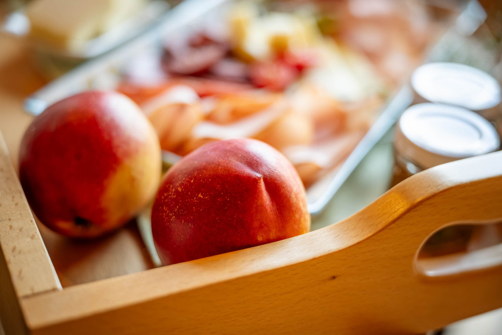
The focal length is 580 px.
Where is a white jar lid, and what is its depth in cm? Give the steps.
Position in the image: (442, 134)
Opposite edges: (395, 134), (497, 135)
Span in pixels = √((497 - 395)² + (135 - 134)²) = 102 px
True span ≈ 5.6 cm
Depth = focal length · true span / span in pixels = 580 · 5.6 / 102 = 31.8 cm
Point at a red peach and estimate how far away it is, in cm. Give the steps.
Position in the image: (227, 201)
Opposite edges: (151, 223), (299, 180)
Span in pixels = √((299 - 151)² + (223 - 180)²) = 154 px
True span ≈ 6.6 cm
Depth = focal length · true span / span in pixels = 580 · 6.6 / 154 = 24.9 cm
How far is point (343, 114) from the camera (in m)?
0.401
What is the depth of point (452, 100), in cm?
35.8
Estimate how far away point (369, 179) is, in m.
0.384
